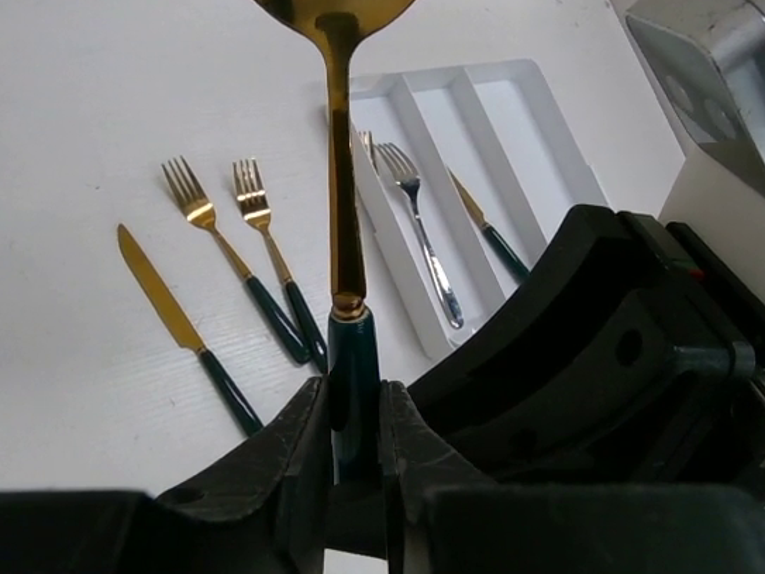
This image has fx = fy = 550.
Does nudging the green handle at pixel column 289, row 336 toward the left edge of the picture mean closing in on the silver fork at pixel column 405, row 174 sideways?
no
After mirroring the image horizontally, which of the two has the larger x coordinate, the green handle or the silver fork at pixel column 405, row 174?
the green handle
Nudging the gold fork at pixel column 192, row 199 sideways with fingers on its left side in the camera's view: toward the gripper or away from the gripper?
toward the gripper
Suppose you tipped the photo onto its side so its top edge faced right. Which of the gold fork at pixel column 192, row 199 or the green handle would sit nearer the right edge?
the gold fork
